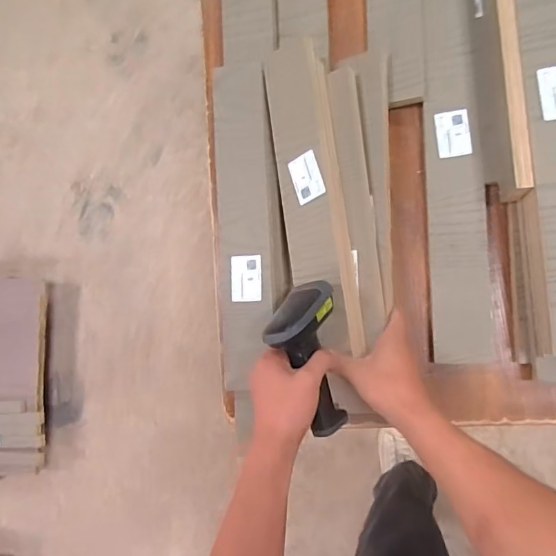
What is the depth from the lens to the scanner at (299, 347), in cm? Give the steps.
Opposite edges: (299, 285), (318, 437)
Real size parallel to the image plane ~ 17.2 cm
Size in pixels = sqrt((318 - 299)**2 + (437 - 285)**2) = 153 px
Focal length ~ 470 px
Distance from the camera = focal length * real size / size in pixels = 470 * 17.2 / 153 = 52.8 cm
